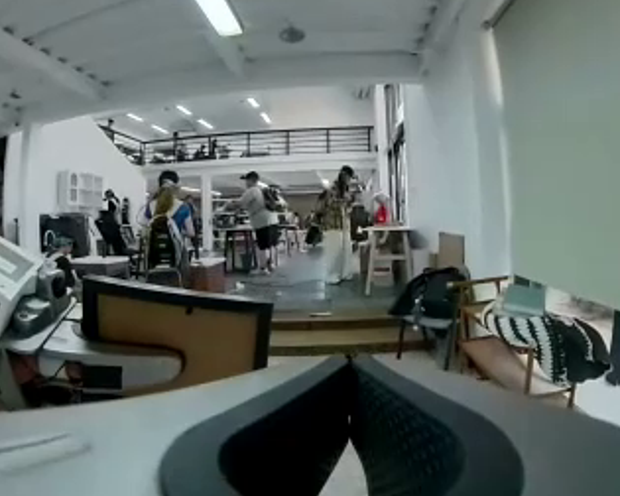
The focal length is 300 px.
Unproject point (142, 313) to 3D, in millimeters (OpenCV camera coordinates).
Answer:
(-126, 50, 215)

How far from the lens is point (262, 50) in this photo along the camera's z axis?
2.729 metres

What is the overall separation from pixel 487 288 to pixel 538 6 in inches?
72.06

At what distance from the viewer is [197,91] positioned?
3140 mm

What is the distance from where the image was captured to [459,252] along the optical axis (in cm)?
222.5

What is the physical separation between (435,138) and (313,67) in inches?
59.83

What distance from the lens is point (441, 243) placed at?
265.1 centimetres

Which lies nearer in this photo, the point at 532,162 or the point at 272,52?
the point at 532,162

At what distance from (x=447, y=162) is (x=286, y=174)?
3.023 metres

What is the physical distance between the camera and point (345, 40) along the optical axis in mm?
2513

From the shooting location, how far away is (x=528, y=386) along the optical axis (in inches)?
34.87

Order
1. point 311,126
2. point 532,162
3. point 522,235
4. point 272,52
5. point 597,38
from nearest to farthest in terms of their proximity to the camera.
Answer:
point 597,38, point 532,162, point 522,235, point 272,52, point 311,126

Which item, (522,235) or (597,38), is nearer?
(597,38)

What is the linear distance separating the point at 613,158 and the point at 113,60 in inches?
167.13

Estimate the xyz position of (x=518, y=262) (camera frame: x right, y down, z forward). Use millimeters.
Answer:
(1356, 123, 1666)

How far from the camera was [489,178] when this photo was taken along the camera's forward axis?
1740 millimetres

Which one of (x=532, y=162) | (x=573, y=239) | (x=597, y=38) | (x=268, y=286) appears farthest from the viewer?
(x=268, y=286)

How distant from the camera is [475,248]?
1.931 m

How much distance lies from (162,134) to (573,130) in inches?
228.04

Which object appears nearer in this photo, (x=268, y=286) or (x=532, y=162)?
(x=532, y=162)

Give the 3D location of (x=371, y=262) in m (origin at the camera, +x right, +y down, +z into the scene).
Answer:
(0.680, 0.172, 3.300)

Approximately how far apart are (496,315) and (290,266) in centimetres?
375.4

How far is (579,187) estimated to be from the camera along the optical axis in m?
1.041
